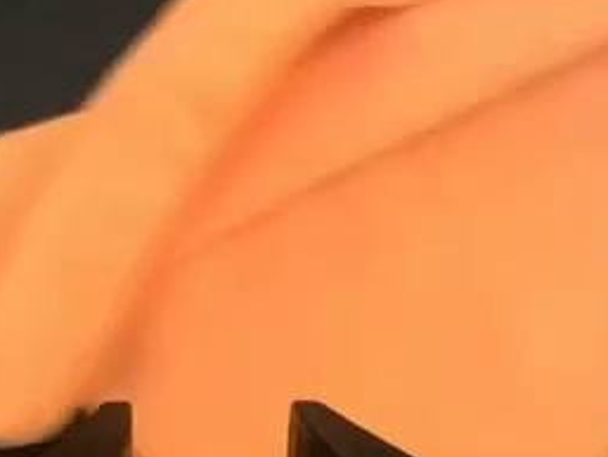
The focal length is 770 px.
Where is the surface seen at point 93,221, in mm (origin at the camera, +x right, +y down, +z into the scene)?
(-57, -2, 201)

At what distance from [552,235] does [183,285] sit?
0.113m

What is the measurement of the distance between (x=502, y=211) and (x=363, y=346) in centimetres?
5.9

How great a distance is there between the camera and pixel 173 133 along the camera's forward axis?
214 mm

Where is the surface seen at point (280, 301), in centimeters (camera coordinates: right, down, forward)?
(-0.8, 2.1, 22.3)

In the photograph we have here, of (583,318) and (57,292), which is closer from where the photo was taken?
(57,292)

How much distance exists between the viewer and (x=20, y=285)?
0.190 m

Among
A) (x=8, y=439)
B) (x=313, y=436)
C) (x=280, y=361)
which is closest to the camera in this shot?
(x=313, y=436)

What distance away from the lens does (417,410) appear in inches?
9.09

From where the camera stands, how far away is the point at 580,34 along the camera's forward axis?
26.2cm

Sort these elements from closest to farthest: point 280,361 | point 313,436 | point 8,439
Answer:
point 313,436, point 8,439, point 280,361

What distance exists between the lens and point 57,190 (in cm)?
20.2

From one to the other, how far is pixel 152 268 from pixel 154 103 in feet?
0.152

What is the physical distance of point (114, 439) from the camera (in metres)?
0.088

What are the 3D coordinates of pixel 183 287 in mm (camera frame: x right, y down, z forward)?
(-34, 17, 215)

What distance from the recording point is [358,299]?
0.755 feet

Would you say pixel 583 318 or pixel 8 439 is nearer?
pixel 8 439

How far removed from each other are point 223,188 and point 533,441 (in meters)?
0.119

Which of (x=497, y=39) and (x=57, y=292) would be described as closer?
(x=57, y=292)

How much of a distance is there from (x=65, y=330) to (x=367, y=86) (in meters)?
0.115

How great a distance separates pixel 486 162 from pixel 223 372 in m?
0.101

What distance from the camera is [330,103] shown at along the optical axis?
235 mm

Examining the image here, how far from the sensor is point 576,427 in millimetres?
245
